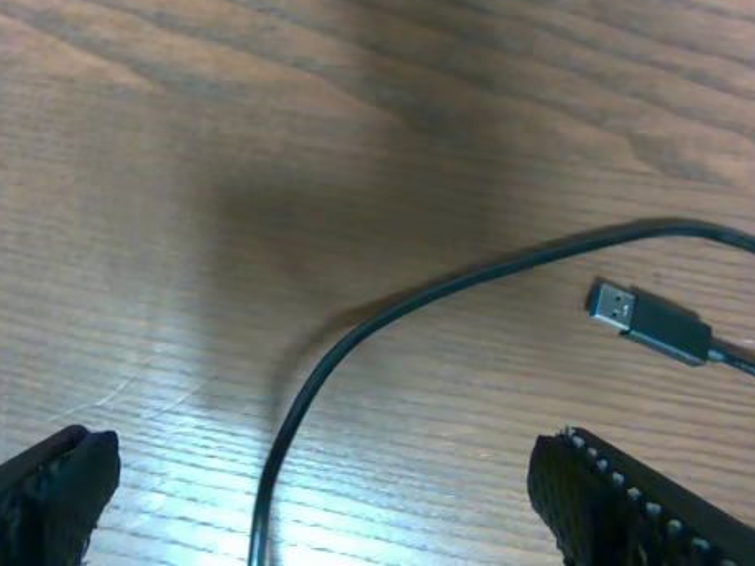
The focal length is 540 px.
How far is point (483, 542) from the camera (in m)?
0.17
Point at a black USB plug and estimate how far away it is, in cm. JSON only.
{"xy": [668, 328], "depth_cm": 17.6}
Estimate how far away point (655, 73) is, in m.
0.19
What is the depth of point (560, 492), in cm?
9.0
